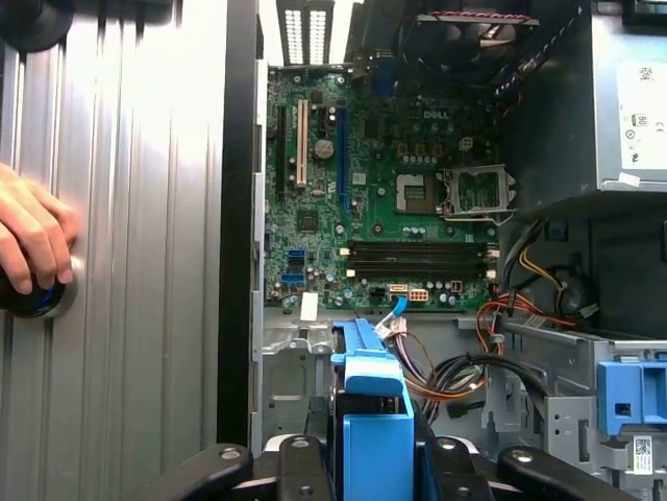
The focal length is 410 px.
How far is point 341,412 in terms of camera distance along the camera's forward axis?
125 millimetres

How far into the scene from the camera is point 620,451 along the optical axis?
0.27 meters

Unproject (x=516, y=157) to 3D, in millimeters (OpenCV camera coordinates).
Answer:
(179, -97, 401)

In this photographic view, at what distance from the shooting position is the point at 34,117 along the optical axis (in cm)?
42.5

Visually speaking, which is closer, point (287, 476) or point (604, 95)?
point (287, 476)

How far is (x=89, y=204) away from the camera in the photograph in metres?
0.42

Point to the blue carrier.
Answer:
(370, 419)

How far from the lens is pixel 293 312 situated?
0.42 metres

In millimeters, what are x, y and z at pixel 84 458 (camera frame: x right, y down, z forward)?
(-251, 204, 411)

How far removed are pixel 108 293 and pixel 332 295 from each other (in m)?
0.23

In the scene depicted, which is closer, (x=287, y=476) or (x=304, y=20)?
(x=287, y=476)

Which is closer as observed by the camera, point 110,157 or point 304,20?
point 304,20

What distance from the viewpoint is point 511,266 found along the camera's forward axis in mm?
416

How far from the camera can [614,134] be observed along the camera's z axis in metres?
0.29

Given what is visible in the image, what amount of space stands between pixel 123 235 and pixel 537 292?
43.7 centimetres

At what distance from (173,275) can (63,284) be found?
0.332 feet

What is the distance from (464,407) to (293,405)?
177 millimetres

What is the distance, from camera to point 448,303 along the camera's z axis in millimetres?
418
